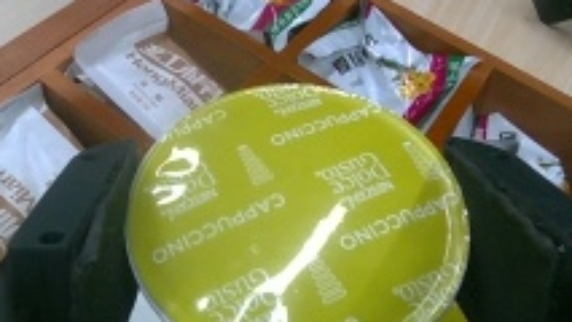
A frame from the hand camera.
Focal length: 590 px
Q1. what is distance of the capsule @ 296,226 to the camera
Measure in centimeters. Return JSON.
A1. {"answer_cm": 9.0}

